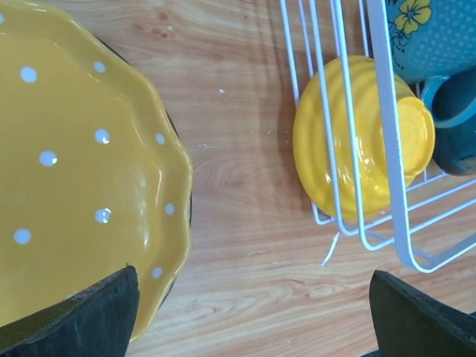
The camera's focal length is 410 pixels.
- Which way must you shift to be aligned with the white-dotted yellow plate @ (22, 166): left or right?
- left
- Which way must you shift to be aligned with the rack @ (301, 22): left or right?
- right
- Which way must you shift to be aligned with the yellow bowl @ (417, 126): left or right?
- right
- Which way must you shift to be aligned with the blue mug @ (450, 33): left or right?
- right
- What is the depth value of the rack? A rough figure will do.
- 12 inches
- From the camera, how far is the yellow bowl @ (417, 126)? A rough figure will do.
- 11 inches
